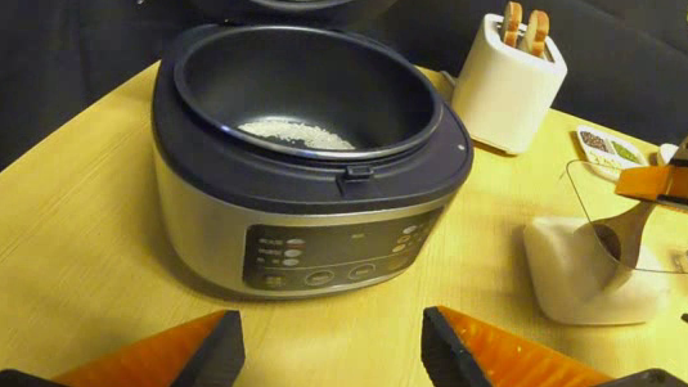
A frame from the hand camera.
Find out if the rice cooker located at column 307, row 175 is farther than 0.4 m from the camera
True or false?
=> False.
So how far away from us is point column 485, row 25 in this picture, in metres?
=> About 0.539 m.
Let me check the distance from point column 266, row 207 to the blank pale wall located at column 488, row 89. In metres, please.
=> This photo doesn't show any blank pale wall.
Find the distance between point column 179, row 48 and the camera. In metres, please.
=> About 0.306 m.
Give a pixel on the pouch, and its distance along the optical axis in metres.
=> The camera can't see the pouch from here.
